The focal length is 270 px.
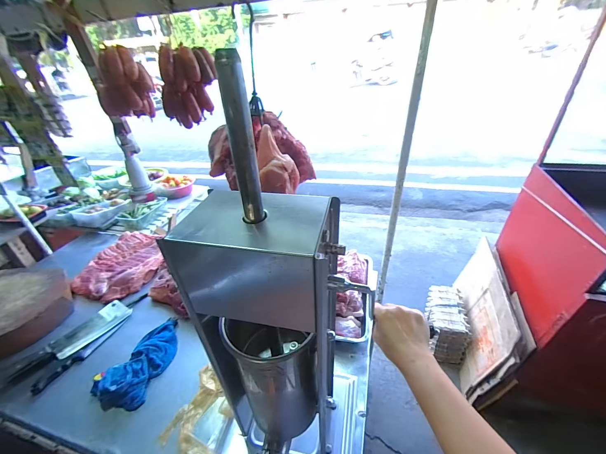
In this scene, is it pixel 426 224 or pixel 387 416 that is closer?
pixel 387 416

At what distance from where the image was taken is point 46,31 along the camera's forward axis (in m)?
0.65

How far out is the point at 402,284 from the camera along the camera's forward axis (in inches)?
75.38

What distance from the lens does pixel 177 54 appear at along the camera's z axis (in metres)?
0.56

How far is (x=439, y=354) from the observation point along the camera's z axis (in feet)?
4.68

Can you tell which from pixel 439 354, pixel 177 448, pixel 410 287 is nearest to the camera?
pixel 177 448

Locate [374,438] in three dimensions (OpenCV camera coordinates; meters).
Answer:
(0.320, 0.949, 1.194)

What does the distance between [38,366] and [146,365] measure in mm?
394

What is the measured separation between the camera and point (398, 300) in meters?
1.82

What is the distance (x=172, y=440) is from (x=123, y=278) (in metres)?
0.66

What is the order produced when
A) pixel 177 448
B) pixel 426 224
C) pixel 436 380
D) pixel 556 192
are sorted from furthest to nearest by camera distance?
pixel 426 224, pixel 556 192, pixel 177 448, pixel 436 380

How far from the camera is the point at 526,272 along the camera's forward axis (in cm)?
117.7

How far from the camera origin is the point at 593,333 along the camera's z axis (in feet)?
3.50

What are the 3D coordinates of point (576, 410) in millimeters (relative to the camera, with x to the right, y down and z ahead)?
(1123, 754, 1096)

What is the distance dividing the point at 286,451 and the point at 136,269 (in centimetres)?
89.3

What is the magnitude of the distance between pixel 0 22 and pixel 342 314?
1.23 metres

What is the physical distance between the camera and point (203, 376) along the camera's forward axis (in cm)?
72.8

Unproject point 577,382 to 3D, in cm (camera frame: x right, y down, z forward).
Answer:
(113.5, 64.5, 110.4)

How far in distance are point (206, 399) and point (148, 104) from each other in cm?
79.6

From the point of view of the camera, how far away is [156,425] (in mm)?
700

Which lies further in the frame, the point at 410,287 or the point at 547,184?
the point at 410,287

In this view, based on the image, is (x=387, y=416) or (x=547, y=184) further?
(x=387, y=416)

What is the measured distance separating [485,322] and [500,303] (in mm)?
168
